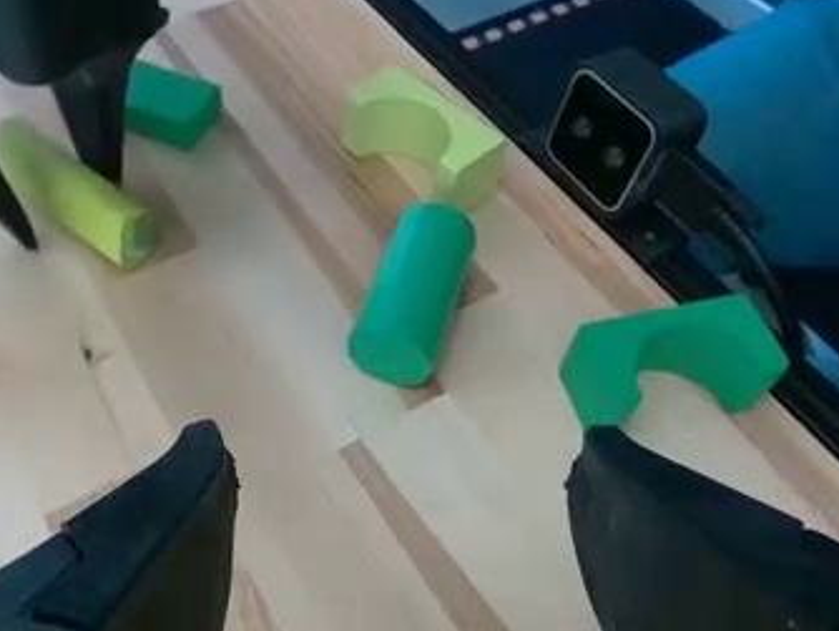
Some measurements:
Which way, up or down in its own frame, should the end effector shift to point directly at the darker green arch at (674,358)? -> Down
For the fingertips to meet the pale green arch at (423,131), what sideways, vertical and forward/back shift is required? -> Right 2.9 centimetres, up 1.8 centimetres, forward 23.6 centimetres
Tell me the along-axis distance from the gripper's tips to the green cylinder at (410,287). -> Around 16.1 centimetres
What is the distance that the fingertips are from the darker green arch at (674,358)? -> Around 19.4 centimetres
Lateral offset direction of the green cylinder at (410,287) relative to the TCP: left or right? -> Right
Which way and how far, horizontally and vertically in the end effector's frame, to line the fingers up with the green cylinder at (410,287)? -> Right 1.8 centimetres, down 2.4 centimetres
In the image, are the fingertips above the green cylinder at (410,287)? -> No
